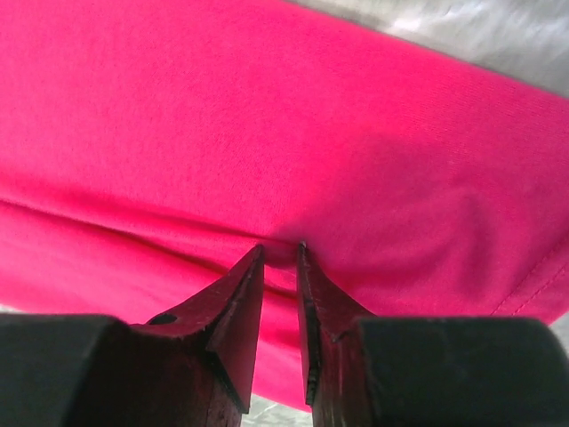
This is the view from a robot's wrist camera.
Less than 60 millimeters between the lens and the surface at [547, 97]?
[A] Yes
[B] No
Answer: [B] No
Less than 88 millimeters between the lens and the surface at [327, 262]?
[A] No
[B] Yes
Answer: [A] No
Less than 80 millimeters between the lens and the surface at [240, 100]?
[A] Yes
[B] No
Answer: [B] No
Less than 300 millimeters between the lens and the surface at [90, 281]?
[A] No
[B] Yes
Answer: [B] Yes
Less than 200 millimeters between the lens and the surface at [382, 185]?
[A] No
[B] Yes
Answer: [B] Yes
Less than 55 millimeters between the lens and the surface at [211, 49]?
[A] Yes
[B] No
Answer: [B] No
